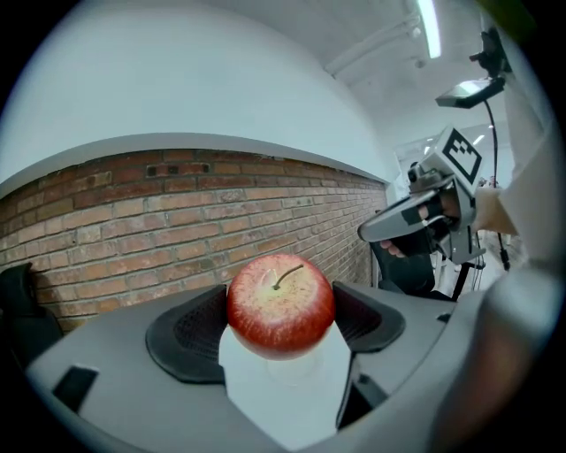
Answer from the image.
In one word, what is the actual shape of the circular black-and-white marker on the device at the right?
Square
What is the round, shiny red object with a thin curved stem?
It is an apple.
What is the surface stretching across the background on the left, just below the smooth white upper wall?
It is a brick wall.
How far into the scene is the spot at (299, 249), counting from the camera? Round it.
69cm
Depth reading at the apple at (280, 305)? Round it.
6cm
